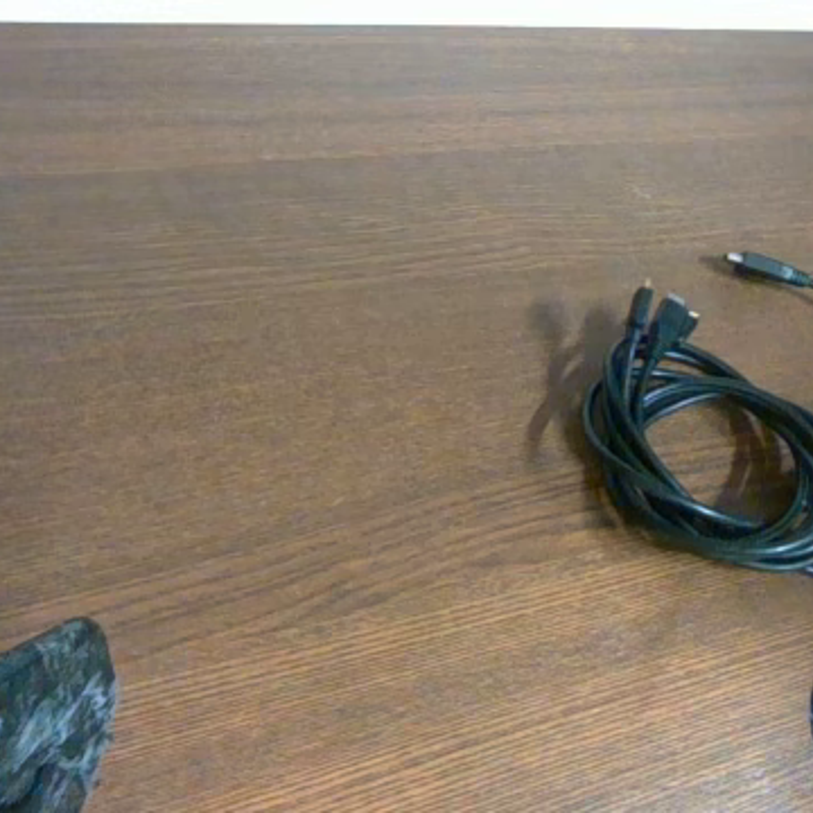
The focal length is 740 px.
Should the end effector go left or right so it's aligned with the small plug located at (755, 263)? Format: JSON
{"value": "right"}
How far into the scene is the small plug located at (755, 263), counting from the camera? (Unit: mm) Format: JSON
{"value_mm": 444}
